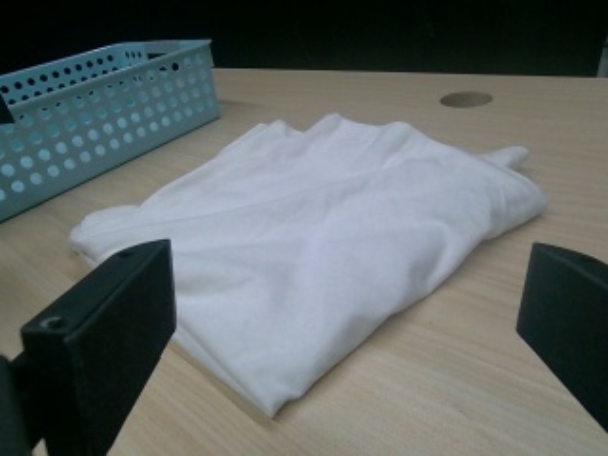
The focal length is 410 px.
Measured in 3D, the distance from the surface at 369,181 to the basket at 76,114 is 0.27 meters.
The real-world distance between the surface at 523,208 and the white cloth at 322,228 is approximately 0.11 meters.
Of the white cloth at 322,228 and the basket at 76,114, the camera is closer to the white cloth.
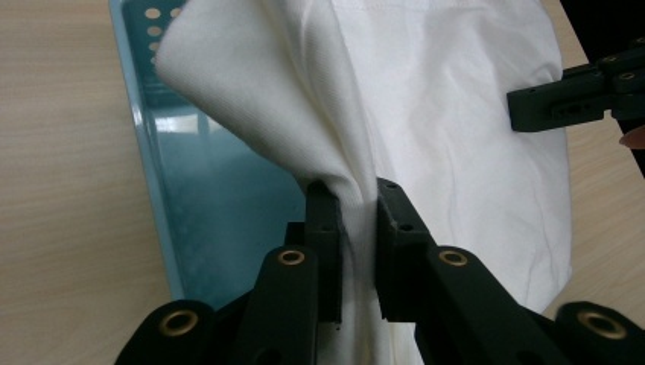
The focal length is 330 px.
Measured in 3D, the distance from the surface at 23,161 to the white cloth at 425,107 is 0.26 meters.
The real-world distance between the basket at 189,189 and the surface at 414,253 is approximately 0.22 meters.
Of the basket at 189,189 and the surface at 414,253, the camera is closer to the surface at 414,253.
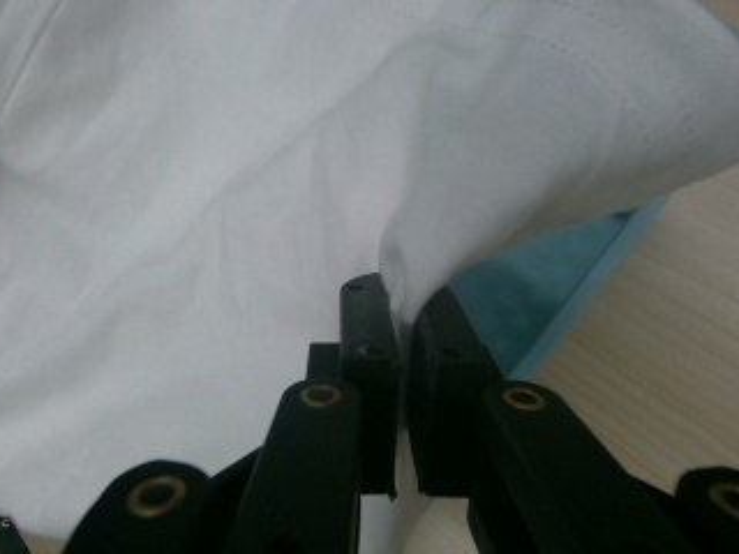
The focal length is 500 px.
Measured in 3D, the distance from the surface at 717,252 to the cloth at 234,197 is 0.21 meters.
The real-world distance between the surface at 569,504 and the surface at 40,476 is approximately 0.16 meters.
Of the surface at 460,326 and the surface at 354,116, the camera is closer to the surface at 460,326.
